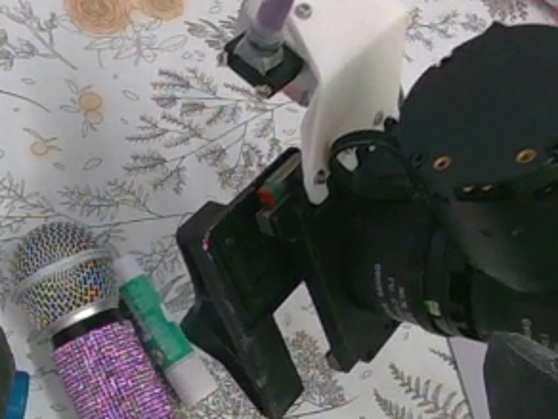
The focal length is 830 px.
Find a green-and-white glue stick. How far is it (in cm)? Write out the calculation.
Pixel: (172, 352)
Edge pixels: (115, 262), (202, 399)
Size in the image = √((202 - 115)² + (399 - 262)²) = 162 px
Actual size ≈ 8.1 cm
Distance from the camera = focal length · actual size / size in the image = 830 · 8.1 / 162 = 41.5 cm
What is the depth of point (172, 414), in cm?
38.1
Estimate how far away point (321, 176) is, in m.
0.302
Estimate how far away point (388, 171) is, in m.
0.309
